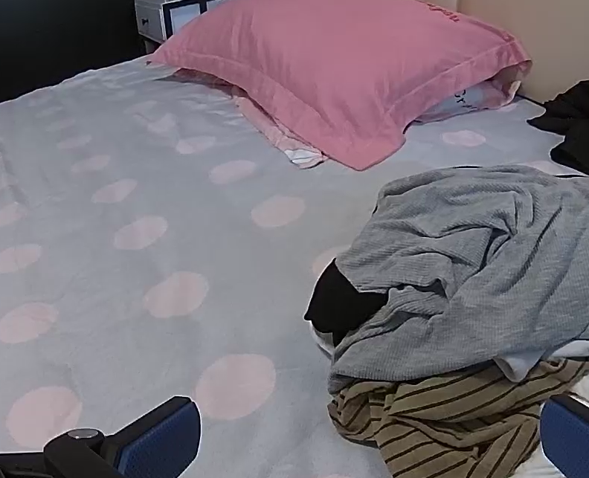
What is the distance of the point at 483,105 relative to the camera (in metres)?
0.915

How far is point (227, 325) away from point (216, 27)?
806 mm

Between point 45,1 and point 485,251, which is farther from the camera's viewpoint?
point 45,1

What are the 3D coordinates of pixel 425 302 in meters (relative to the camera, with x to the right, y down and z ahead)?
(0.089, 0.044, 0.374)

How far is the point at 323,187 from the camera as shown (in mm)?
732

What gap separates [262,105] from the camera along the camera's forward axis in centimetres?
95.4

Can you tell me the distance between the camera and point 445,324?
1.176 ft

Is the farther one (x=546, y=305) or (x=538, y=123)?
(x=538, y=123)

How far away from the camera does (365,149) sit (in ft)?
2.606

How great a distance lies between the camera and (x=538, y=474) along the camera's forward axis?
0.296 m

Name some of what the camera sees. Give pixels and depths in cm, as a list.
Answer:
- white nightstand (169, 11): 169.1 cm
- pink pillow (340, 62): 87.0 cm
- polka-dot sheet (35, 234): 71.1 cm
- olive striped garment (445, 434): 34.1 cm

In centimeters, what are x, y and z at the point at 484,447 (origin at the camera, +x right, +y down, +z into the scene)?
(12.3, 13.8, 33.4)

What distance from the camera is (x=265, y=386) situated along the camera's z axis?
1.442 ft

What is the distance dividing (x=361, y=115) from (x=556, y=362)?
1.837 feet

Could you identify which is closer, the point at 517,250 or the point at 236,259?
the point at 517,250

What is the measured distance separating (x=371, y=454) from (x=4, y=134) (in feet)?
3.642

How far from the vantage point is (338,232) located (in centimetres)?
63.4

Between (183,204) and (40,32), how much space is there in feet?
6.278
